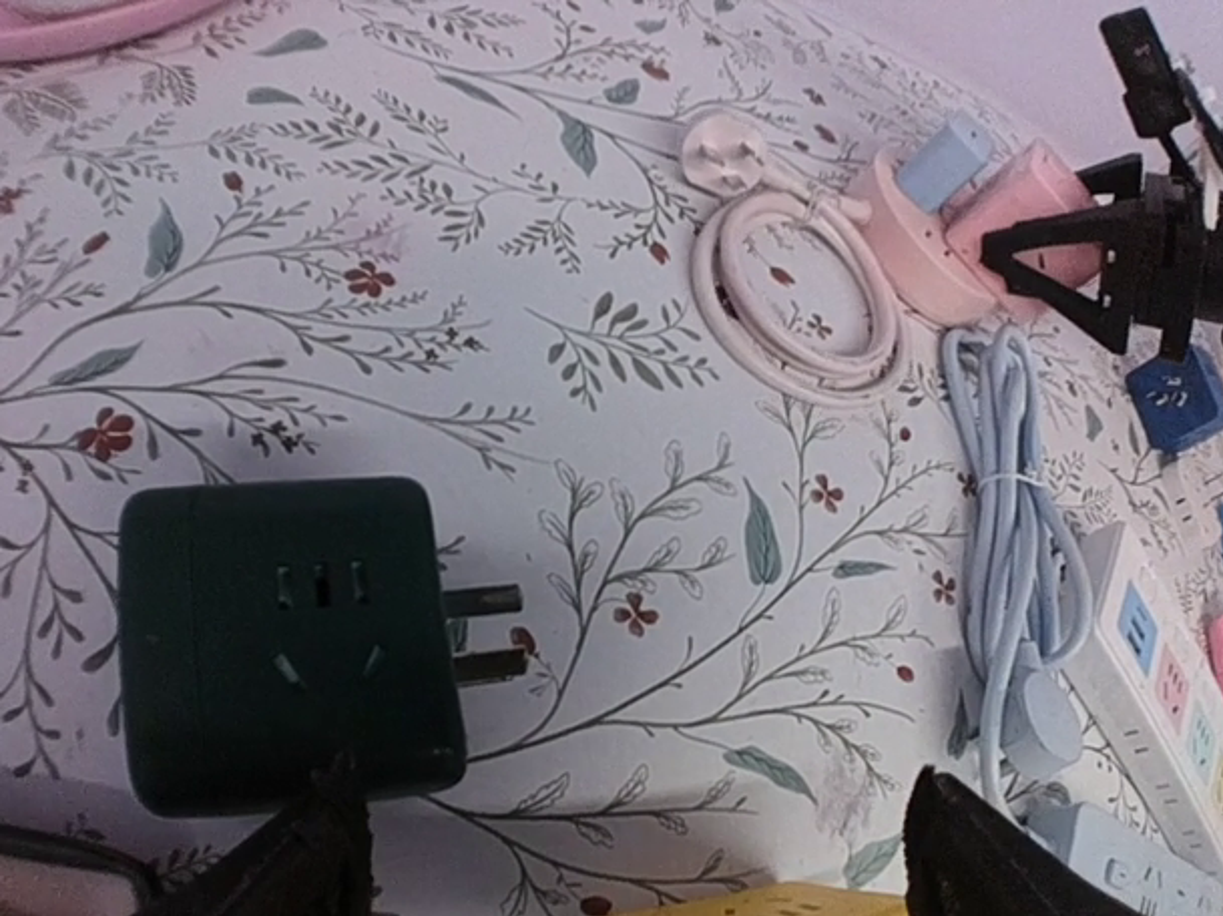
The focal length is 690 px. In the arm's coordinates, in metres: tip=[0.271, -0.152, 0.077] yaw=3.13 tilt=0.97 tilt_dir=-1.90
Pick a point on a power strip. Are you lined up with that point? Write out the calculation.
Power strip: at (1139, 673)
Spot straight below the gripper: (519, 803)
Error right in the picture ≈ 0.253 m
Error up in the picture ≈ 0.029 m
Picture right, in the arm's axes = (cos(yaw), sin(yaw)) = (cos(3.13), sin(3.13)) = (-1.000, 0.012)
Picture up, in the arm's axes = (-sin(yaw), cos(yaw)) = (-0.012, -1.000)
Move = error right · picture right + error up · picture up = 0.253 · (-1.000, 0.012) + 0.029 · (-0.012, -1.000) = (-0.253, -0.026) m
New position = tip + move = (0.271, -0.152) + (-0.253, -0.026) = (0.018, -0.178) m
Distance to move = √((-0.253)² + (-0.026)²) = 0.254 m
Lined up (within 0.02 m)? 0.254 ≥ 0.02, so no
